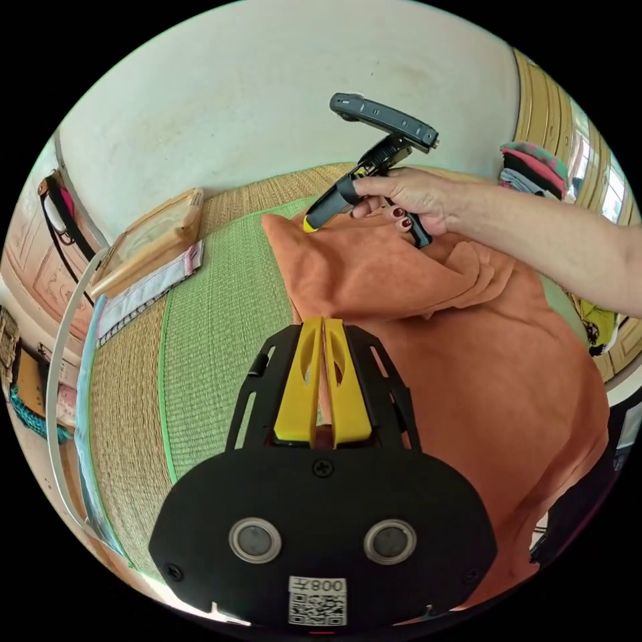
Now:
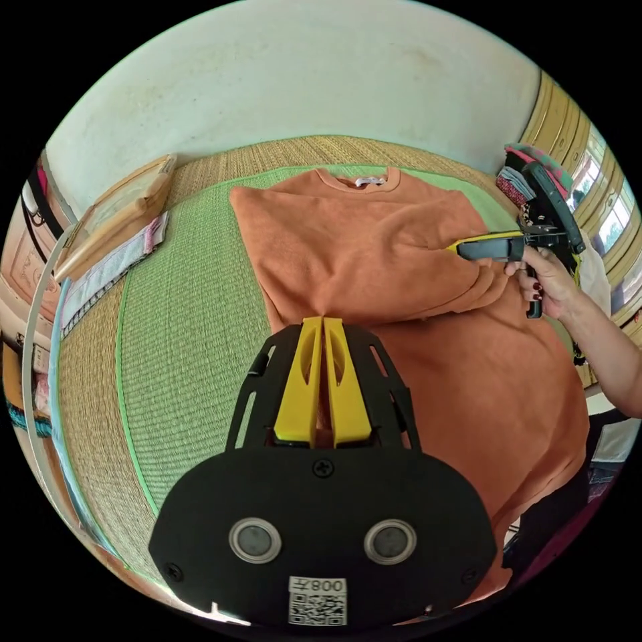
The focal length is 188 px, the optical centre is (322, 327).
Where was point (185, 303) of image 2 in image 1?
[226, 315]
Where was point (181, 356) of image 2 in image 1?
[223, 358]
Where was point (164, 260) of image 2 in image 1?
[204, 281]
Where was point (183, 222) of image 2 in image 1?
[218, 250]
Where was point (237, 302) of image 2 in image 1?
[271, 313]
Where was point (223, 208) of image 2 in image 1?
[252, 237]
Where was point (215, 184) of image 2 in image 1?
[242, 216]
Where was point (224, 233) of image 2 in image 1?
[255, 258]
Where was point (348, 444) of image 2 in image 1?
on the gripper
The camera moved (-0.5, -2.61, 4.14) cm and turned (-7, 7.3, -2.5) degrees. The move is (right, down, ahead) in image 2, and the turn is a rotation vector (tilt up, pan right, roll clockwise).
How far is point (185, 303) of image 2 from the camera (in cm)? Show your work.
Same point in image 1: (226, 315)
Lens distortion: too large to triangulate
Estimated depth ≈ 20.3 cm
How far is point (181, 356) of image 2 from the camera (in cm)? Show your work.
Same point in image 1: (223, 358)
Lens distortion: too large to triangulate
Estimated depth ≈ 17.9 cm
